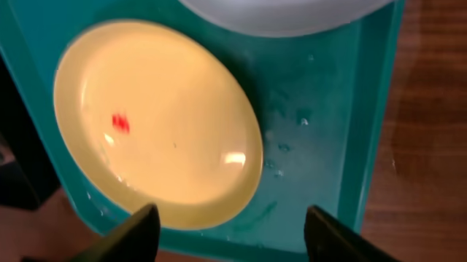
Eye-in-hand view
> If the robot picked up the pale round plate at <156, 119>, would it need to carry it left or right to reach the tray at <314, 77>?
right
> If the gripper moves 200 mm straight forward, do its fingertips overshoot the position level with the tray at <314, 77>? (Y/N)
Y
